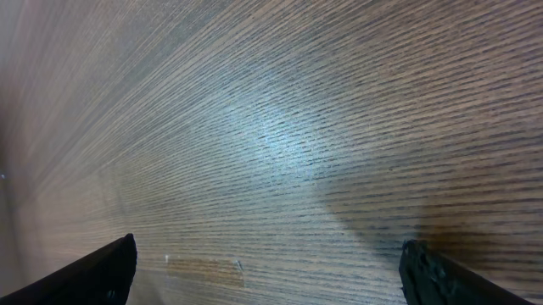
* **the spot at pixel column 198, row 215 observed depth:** 18.6 cm.
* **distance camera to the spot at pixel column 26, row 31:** 40.0 cm.
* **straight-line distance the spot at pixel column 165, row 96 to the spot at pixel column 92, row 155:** 15.6 cm.
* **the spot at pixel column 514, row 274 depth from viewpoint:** 8.6 cm.
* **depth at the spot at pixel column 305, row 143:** 12.8 cm.
